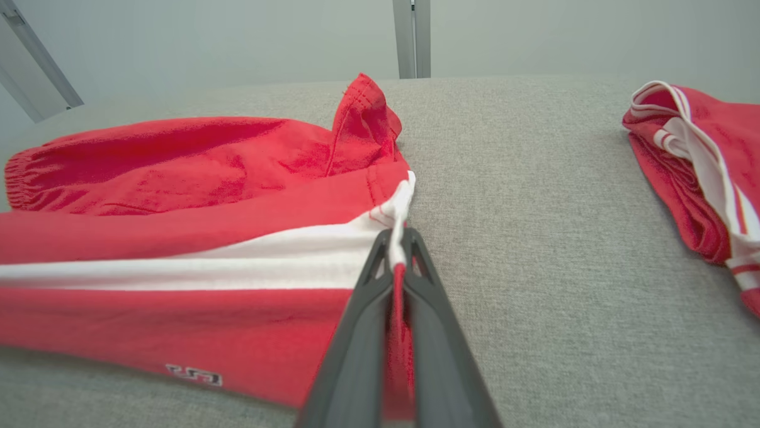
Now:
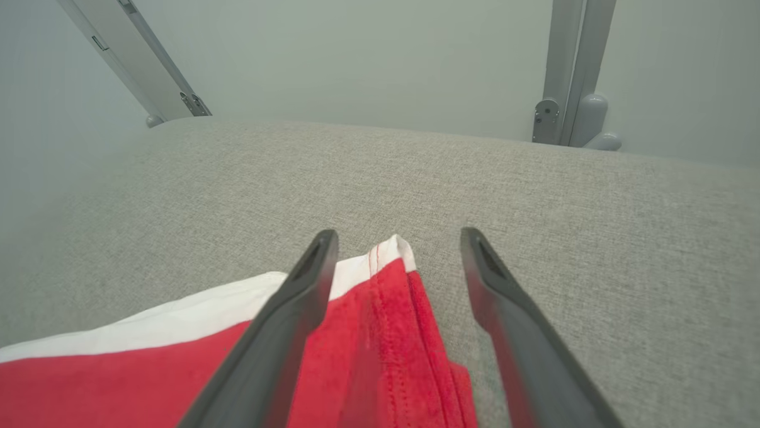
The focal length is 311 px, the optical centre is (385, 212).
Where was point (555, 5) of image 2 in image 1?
[394, 18]
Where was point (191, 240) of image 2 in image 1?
hidden
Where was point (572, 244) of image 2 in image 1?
[398, 92]
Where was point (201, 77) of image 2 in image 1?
[95, 86]
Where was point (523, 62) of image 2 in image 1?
[382, 57]
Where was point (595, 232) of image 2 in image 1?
[408, 88]
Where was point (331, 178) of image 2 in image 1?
[263, 92]
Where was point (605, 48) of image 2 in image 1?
[429, 46]
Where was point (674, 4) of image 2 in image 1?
[460, 16]
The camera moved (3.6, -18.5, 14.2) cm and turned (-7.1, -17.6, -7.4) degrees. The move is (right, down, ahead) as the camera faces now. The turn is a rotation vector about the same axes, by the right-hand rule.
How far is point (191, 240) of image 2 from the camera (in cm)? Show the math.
Same point in image 1: hidden, so can't triangulate
Depth ~ 23.7 cm
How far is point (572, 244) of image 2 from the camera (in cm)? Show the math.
Same point in image 1: (398, 92)
Lens distortion: small
Corrected for the turn = (398, 92) rotated by (7.1, 17.6, 7.4) degrees = (523, 44)
Shift in y = 44 - 244 = -200 px
Pixels from centre = 44 - 212 = -168 px
Depth = (focal length * move down - pixels from centre * move ahead) / shift = (311 * (-18.5) - (-168) * 14.2) / (-200) = (-5753.5 - (-2385.6)) / (-200) = -3367.9 / (-200) = 16.8 cm
